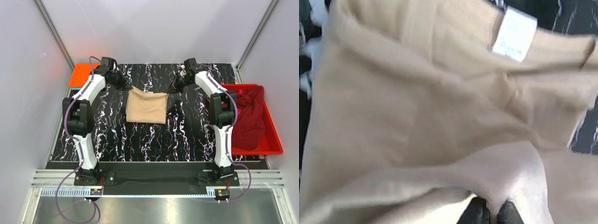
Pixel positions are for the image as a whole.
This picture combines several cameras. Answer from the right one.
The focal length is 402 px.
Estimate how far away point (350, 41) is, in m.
0.211
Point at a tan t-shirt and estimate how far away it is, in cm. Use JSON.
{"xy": [426, 108], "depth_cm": 25.3}
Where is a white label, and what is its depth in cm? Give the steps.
Pixel: (515, 36)
Edge pixels: (507, 56), (523, 12)
Size in the image = sqrt((523 - 507)^2 + (56 - 12)^2) = 47 px
Actual size ≈ 3.2 cm
Depth = focal length * actual size / size in the image = 402 * 3.2 / 47 = 27.4 cm
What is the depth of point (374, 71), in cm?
22.8
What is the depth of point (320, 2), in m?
0.201
